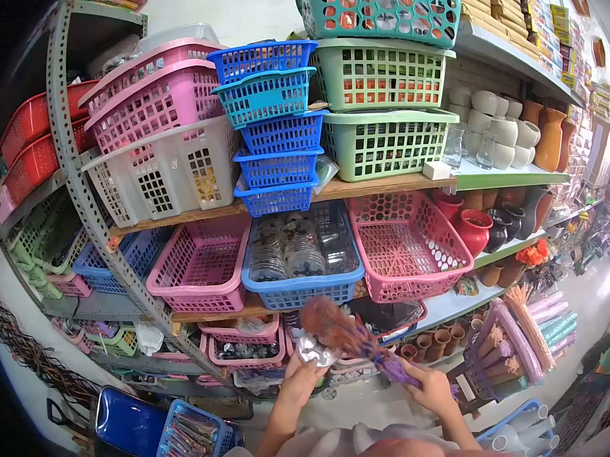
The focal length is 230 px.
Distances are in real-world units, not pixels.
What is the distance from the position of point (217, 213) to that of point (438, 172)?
45.6 centimetres

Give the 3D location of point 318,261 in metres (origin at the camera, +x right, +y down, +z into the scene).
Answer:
(0.030, 0.077, 0.543)

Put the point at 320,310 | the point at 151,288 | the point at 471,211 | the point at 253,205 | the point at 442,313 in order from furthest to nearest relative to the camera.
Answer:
the point at 442,313 → the point at 471,211 → the point at 151,288 → the point at 320,310 → the point at 253,205

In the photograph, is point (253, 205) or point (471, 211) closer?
point (253, 205)

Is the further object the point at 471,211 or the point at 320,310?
the point at 471,211

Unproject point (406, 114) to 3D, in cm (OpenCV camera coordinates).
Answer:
(17.5, -20.4, 34.8)

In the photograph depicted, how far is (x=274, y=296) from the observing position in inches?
23.81

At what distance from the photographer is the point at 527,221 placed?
2.167 ft

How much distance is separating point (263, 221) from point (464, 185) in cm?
65.1

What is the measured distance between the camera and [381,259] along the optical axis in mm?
734

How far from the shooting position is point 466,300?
3.051 feet

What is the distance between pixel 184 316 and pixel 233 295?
0.712ft

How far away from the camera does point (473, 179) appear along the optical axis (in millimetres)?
546

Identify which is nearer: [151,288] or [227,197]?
[227,197]

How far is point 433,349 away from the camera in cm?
110.0

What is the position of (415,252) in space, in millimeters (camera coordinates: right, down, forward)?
(388, 85, 755)

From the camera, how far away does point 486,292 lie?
0.933 metres

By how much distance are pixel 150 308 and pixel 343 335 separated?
520mm

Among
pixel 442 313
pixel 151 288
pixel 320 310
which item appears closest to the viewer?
pixel 320 310

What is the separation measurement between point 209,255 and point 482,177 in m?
0.995

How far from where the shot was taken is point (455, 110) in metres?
0.663

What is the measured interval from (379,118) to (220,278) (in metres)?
0.686

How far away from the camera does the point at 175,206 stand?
39.8cm
